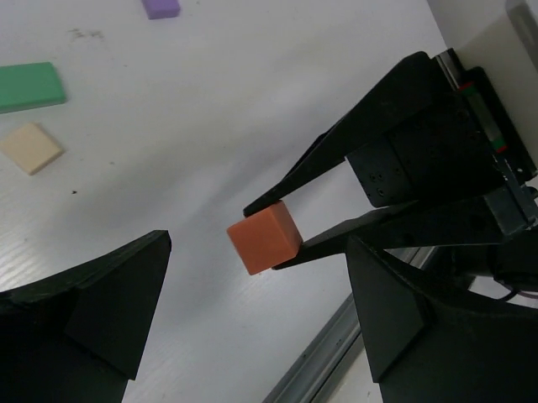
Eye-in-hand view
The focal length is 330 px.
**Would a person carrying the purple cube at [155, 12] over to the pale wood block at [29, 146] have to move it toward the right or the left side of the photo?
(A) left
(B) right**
(A) left

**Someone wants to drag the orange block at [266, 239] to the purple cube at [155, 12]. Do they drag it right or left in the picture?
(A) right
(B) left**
(B) left

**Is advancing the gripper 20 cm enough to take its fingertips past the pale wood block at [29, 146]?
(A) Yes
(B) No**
(A) Yes

